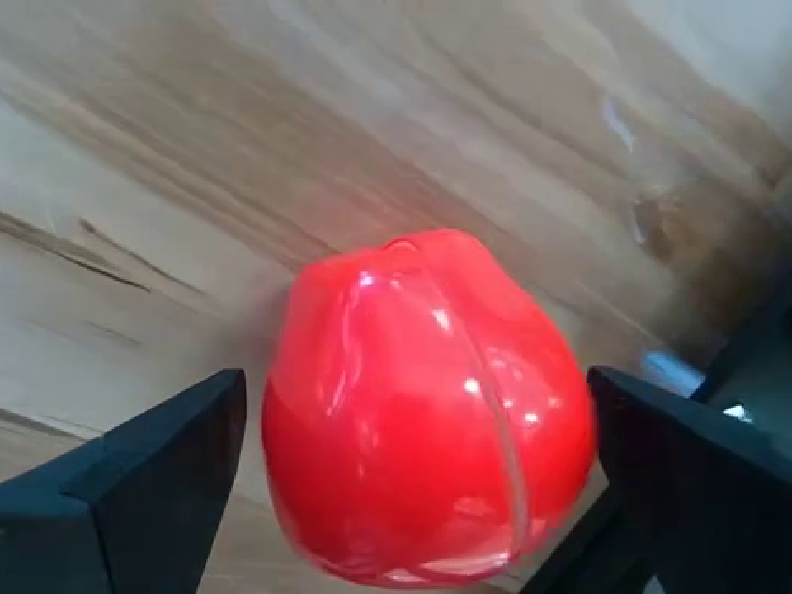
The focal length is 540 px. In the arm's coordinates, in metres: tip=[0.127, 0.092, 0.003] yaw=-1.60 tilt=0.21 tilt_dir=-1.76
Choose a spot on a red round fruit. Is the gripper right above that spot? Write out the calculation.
Red round fruit: pixel (429, 405)
Spot straight below the gripper: (419, 390)
Gap right in the image: about -0.007 m
Gap up in the image: about 0.015 m, after correcting for the viewing angle (in raw pixels, the point is below the landing spot)
Image right, in the arm's axes = (cos(yaw), sin(yaw)) = (cos(-1.60), sin(-1.60)) = (-0.029, -1.000)
Image up, in the arm's axes = (-sin(yaw), cos(yaw)) = (1.000, -0.029)
Move = gap right * image right + gap up * image up = -0.007 * (-0.029, -1.000) + 0.015 * (1.000, -0.029) = (0.015, 0.007) m
New position = tip + move = (0.127, 0.092) + (0.015, 0.007) = (0.142, 0.099) m
Length of the move = sqrt(0.015^2 + 0.007^2) = 0.017 m
Lined up (within 0.02 m)? 0.017 < 0.02, so yes
